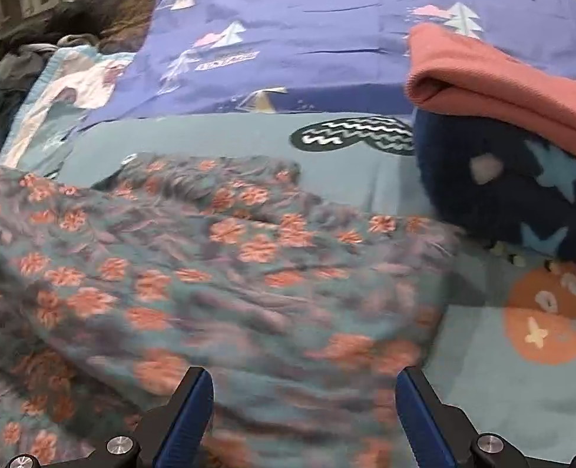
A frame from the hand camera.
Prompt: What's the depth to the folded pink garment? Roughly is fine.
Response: That's 17 cm.

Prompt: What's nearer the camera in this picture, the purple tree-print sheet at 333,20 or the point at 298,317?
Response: The point at 298,317 is nearer.

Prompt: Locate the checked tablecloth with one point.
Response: I'd need a view that shows the checked tablecloth, and this one doesn't.

